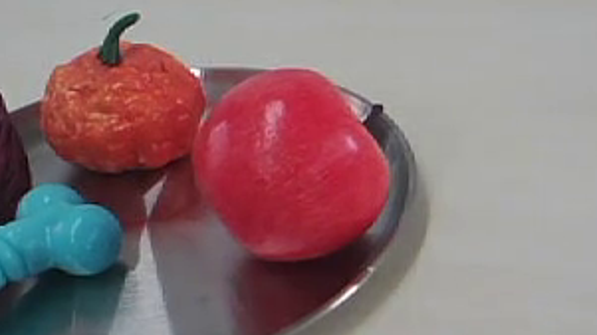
Across, is the red fruit located at [290, 167] bigger than 100 mm? (yes/no)
No.
So how far away from us is the plate in this picture?
About 407 mm.
Can you measure the red fruit located at [290, 167] to the plate located at [189, 306]?
About 75 mm.
